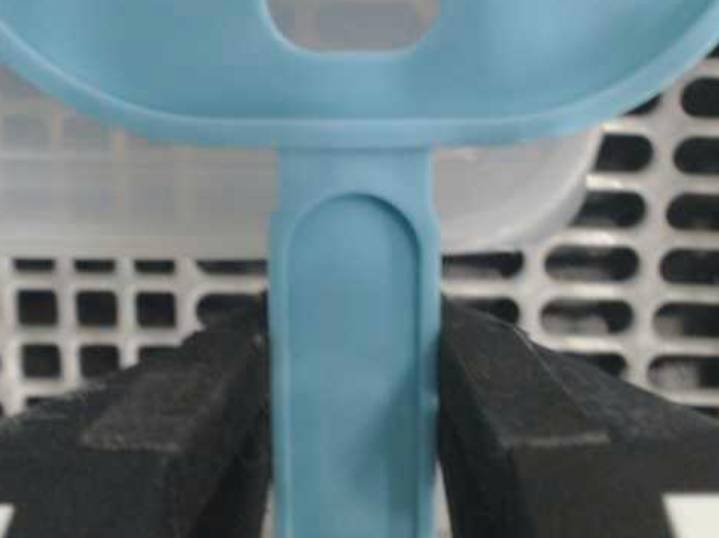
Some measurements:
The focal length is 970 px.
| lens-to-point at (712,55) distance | 23.5 cm |
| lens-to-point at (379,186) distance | 13.9 cm |
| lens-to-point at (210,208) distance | 15.9 cm |
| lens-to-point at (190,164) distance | 15.7 cm |
